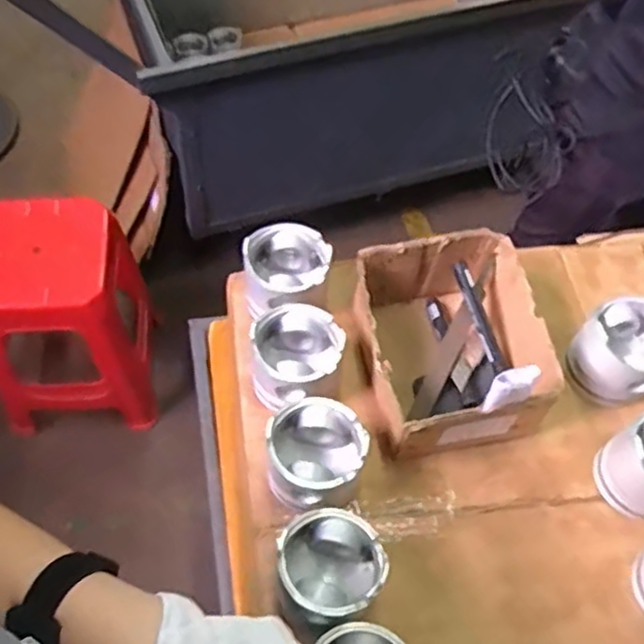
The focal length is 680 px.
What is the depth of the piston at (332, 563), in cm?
61.1
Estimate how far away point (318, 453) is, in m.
0.63
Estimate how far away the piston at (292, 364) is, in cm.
72.3
